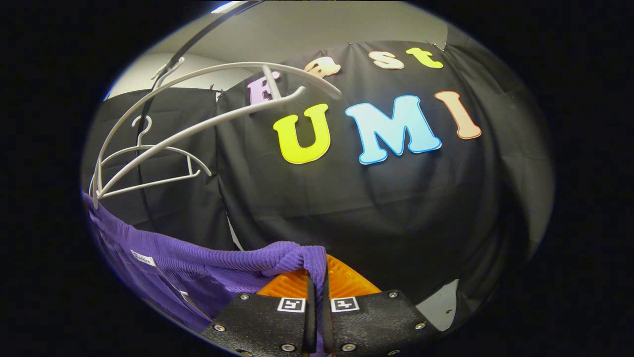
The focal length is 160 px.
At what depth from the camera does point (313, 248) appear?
4.57 inches

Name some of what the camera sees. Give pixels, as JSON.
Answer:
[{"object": "garment", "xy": [188, 258]}, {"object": "white hanger", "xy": [272, 82]}]

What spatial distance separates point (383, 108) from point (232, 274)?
2.515 ft

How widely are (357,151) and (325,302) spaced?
618 mm

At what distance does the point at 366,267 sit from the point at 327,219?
31.3cm

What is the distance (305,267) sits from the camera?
98mm

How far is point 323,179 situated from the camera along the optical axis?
663mm

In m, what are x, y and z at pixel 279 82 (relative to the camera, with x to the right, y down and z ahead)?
(-0.244, -0.723, 0.796)

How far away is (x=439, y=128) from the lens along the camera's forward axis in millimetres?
491

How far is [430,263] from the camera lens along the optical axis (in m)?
0.512

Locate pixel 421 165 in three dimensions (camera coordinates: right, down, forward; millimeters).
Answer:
(407, -73, 522)

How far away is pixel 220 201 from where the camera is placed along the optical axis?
836 mm

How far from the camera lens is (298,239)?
27.35 inches

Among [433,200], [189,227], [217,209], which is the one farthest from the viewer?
[217,209]

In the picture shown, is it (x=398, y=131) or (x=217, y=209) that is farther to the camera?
(x=217, y=209)

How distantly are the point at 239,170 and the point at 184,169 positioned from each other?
0.361 metres

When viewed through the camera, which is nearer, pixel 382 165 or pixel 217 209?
pixel 382 165

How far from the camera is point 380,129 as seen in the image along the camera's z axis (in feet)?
1.929
